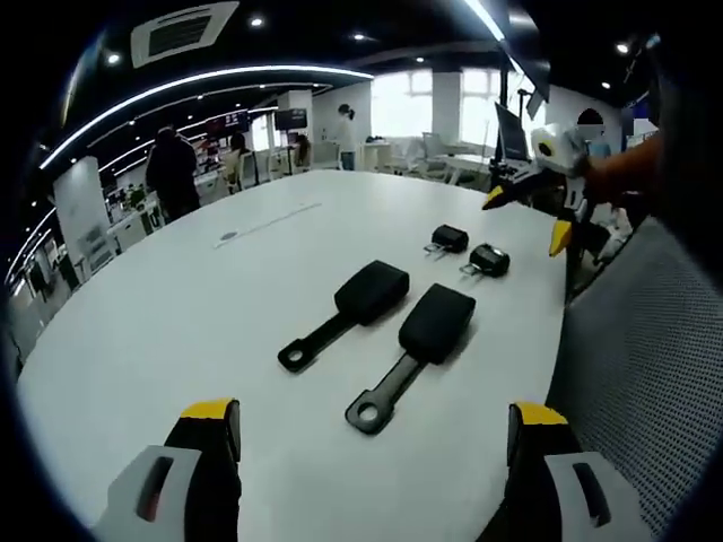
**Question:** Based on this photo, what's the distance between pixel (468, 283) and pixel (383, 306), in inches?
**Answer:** The distance is about 5.3 in.

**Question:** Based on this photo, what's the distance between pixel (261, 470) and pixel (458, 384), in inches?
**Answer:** The distance is about 7.2 in.

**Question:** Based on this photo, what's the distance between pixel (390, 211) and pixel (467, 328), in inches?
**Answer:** The distance is about 14.5 in.

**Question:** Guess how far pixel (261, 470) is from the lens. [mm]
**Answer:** It's about 128 mm away.

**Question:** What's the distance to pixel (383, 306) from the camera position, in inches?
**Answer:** 10.0 in from the camera.

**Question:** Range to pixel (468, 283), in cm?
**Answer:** I'd estimate 30.9 cm.

